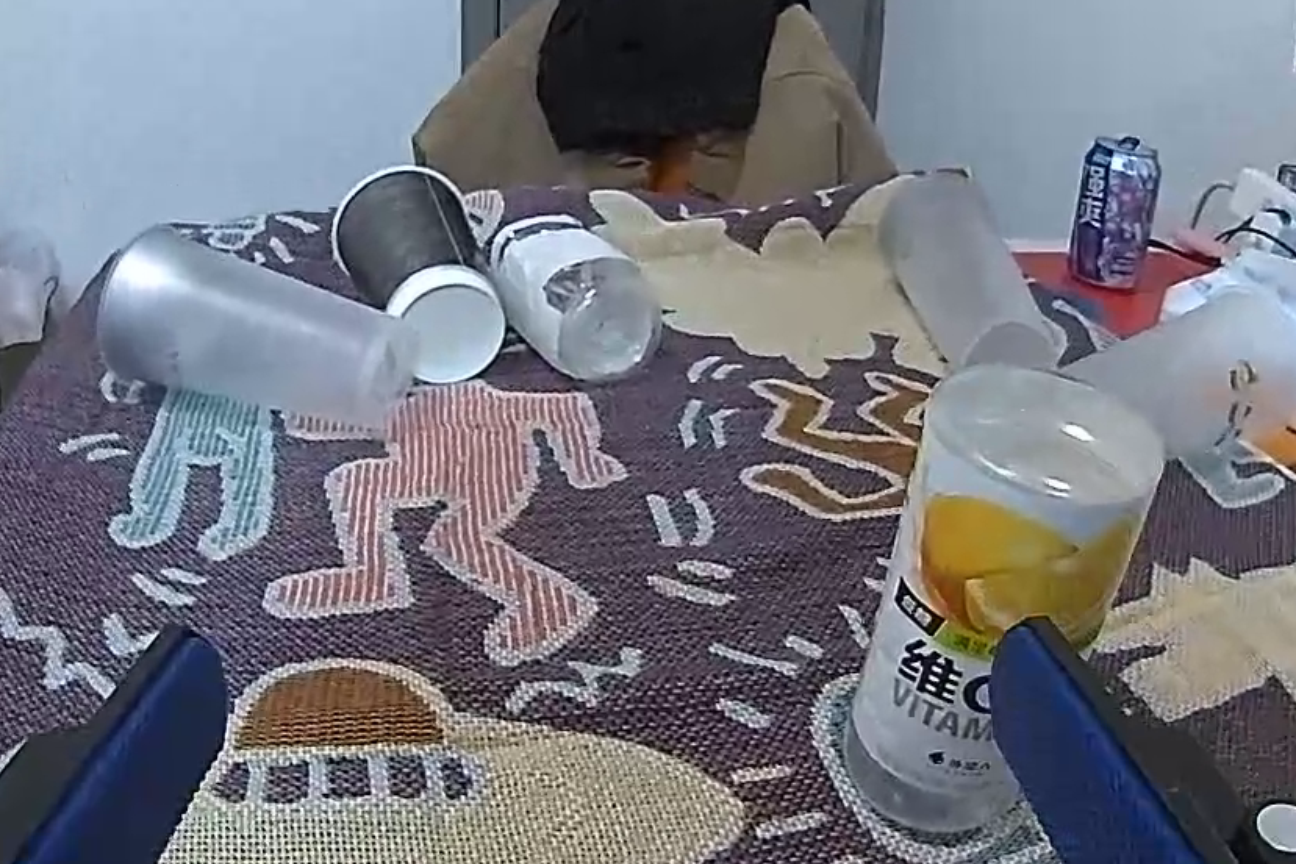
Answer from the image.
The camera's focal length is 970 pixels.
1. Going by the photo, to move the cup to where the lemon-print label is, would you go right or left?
right
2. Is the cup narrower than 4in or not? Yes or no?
yes
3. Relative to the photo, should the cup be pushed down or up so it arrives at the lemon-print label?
down
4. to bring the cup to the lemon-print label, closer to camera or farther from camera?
closer
